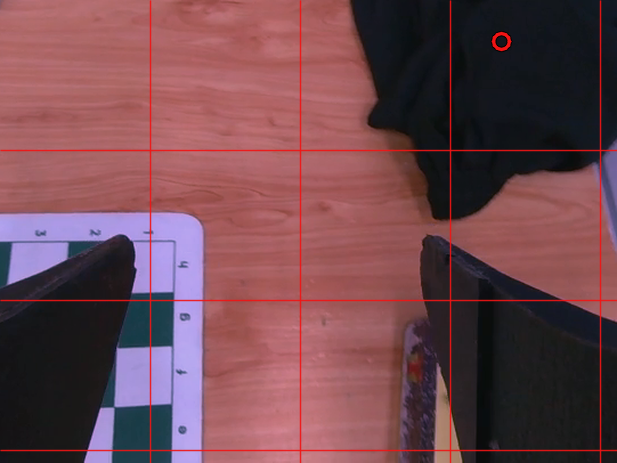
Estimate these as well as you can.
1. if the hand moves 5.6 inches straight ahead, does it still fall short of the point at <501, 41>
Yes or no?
yes
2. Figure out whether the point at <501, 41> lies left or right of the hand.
right
